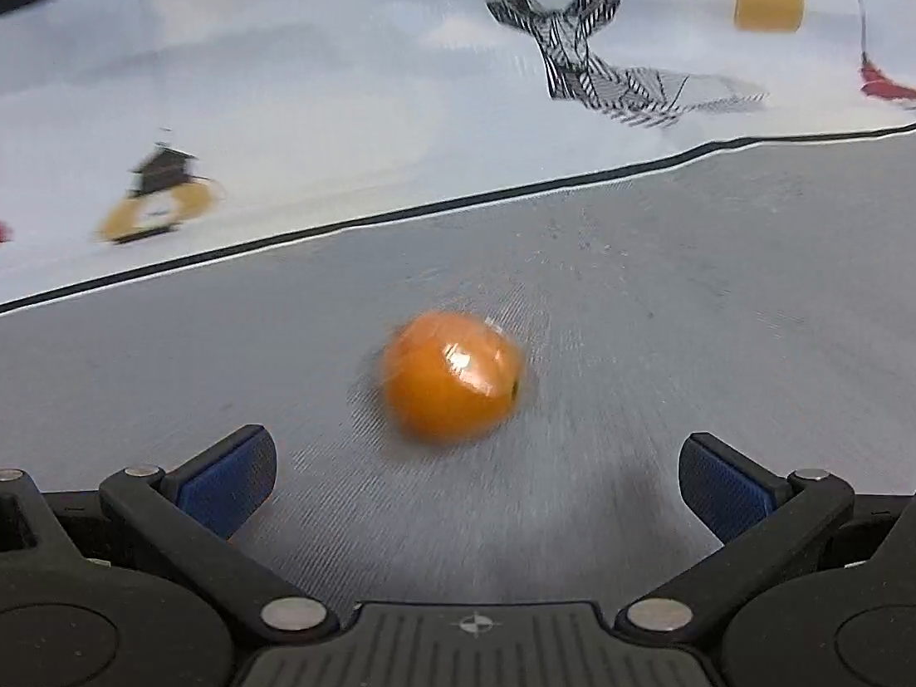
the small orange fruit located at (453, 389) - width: 3.9 cm.
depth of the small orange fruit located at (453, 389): 16.4 cm.
